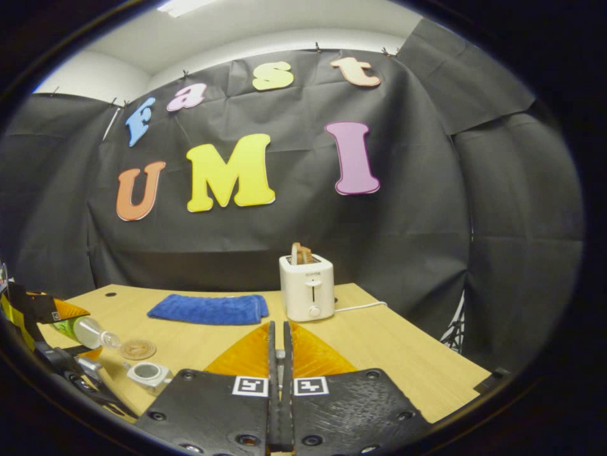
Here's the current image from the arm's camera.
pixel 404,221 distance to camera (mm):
668
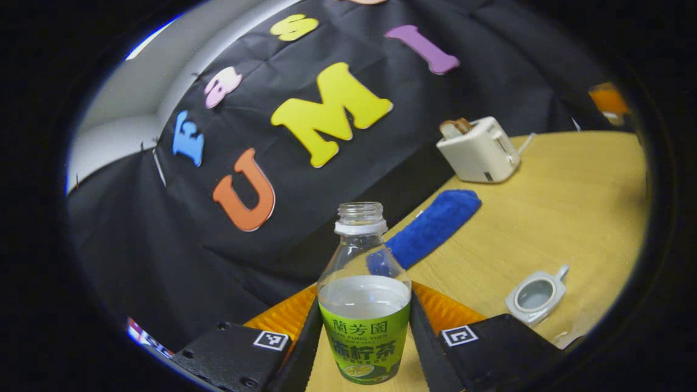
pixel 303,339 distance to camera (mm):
68
